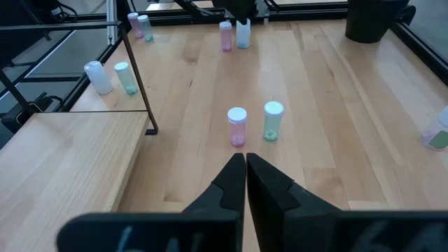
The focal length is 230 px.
The forward distance from the fingertips along the gripper's axis to the pink white-capped medicine bottle near (236,114) is 8.1 inches.
